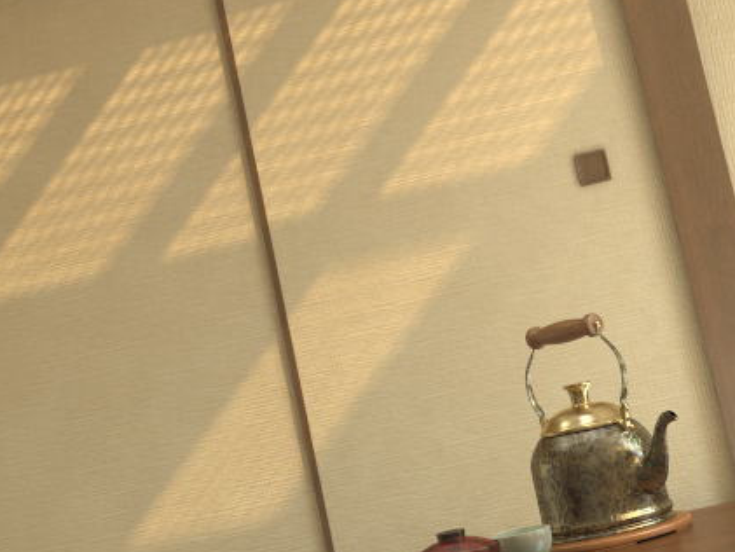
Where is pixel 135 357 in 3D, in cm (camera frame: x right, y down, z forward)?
(-76, 26, 514)

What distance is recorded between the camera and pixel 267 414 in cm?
504

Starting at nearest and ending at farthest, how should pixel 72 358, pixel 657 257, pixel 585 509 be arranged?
pixel 585 509 < pixel 657 257 < pixel 72 358

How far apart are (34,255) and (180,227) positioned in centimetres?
52

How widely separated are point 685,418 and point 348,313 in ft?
3.61

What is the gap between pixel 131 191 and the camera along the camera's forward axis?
5.16 metres

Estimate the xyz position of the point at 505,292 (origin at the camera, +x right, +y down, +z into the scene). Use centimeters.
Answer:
(43, 5, 486)

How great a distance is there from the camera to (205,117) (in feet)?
16.8

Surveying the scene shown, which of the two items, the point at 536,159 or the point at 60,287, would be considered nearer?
the point at 536,159

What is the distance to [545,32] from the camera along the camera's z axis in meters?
4.86

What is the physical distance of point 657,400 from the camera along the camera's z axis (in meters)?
4.75

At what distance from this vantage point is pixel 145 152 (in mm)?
5155

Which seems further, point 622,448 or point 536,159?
point 536,159

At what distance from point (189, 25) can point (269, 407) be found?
1.29m

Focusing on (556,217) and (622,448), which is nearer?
(622,448)

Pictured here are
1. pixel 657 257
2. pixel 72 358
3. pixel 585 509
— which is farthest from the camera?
pixel 72 358

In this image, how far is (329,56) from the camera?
5.01 m

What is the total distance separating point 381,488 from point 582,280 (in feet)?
2.98

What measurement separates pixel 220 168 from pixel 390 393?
0.93 meters

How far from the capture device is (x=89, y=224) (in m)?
5.19

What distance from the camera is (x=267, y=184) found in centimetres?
504

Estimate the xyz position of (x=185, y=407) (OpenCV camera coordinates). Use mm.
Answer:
(-588, 424, 5094)

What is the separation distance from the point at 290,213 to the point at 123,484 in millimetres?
1038
